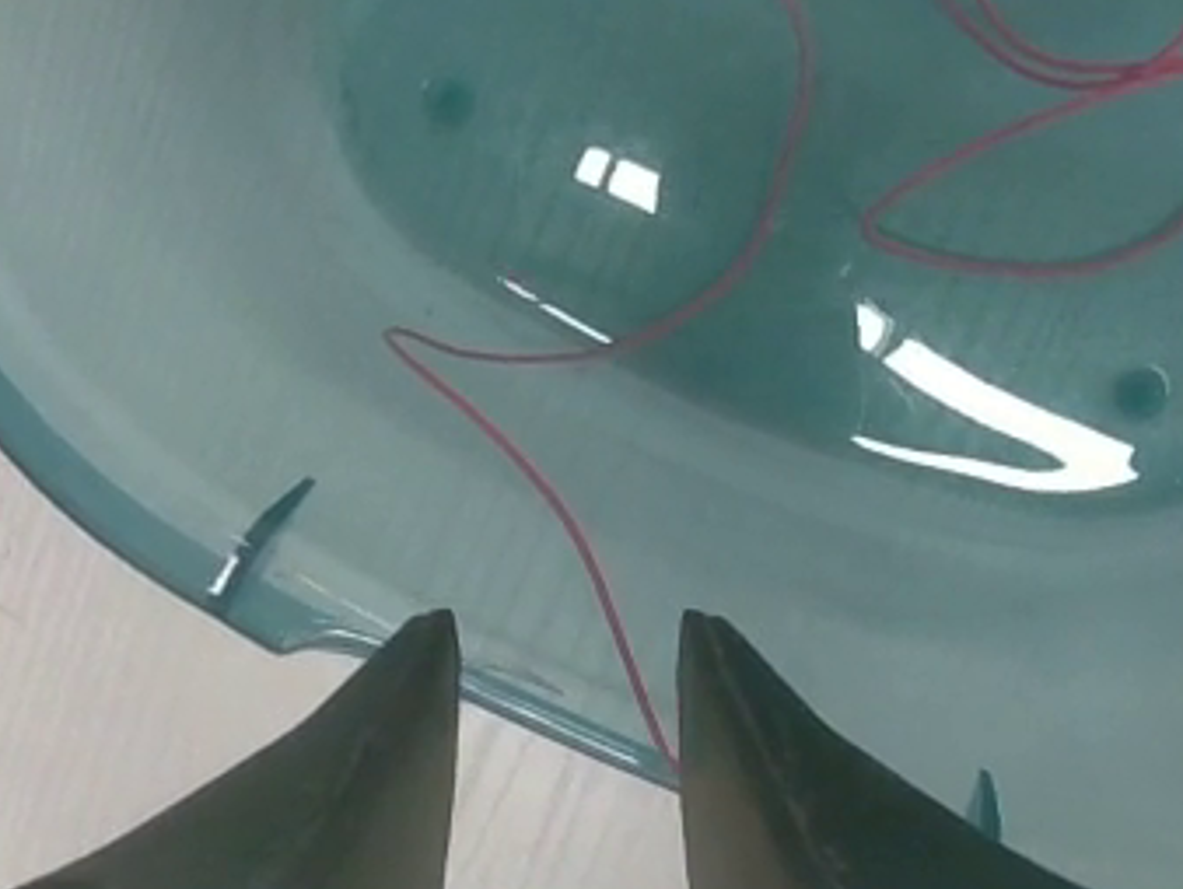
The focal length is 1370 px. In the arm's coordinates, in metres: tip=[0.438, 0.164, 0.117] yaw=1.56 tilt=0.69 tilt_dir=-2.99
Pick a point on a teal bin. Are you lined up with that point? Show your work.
Teal bin: pixel (1020, 152)
Spot straight below the gripper: (640, 489)
Offset right in the picture ≈ 0.064 m
Offset up in the picture ≈ 0.060 m
Picture right, in the arm's axes = (cos(yaw), sin(yaw)) = (cos(1.56), sin(1.56)) = (0.011, 1.000)
Picture up, in the arm's axes = (-sin(yaw), cos(yaw)) = (-1.000, 0.011)
Move = offset right × picture right + offset up × picture up = 0.064 × (0.011, 1.000) + 0.060 × (-1.000, 0.011) = (-0.059, 0.065) m
New position = tip + move = (0.438, 0.164) + (-0.059, 0.065) = (0.379, 0.229) m
Length of the move = √((-0.059)² + 0.065²) = 0.088 m
Lined up (within 0.02 m)? 0.088 ≥ 0.02, so no
